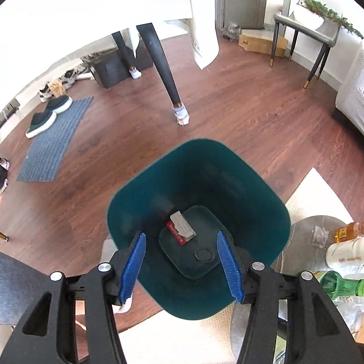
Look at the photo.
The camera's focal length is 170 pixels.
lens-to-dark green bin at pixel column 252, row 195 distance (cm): 28
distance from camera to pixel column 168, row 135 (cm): 65
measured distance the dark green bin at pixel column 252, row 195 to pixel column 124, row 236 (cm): 22
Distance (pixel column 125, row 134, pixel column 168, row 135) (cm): 18
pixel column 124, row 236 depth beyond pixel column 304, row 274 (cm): 20
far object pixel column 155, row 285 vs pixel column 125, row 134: pixel column 125, row 134
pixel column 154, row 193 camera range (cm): 32
